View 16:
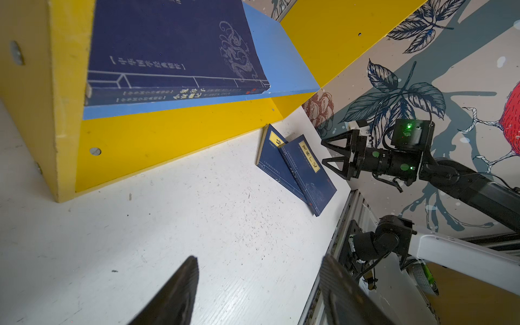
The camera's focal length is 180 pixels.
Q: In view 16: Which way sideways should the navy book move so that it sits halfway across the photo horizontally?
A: right
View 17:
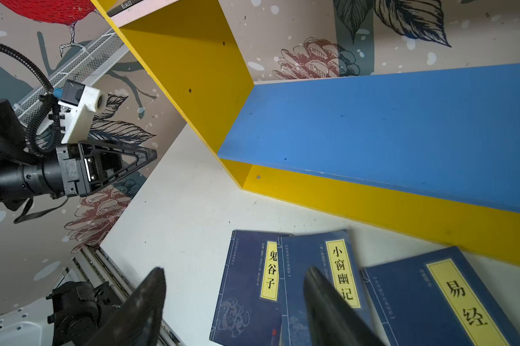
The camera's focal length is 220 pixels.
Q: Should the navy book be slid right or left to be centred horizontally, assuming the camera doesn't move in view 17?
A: left
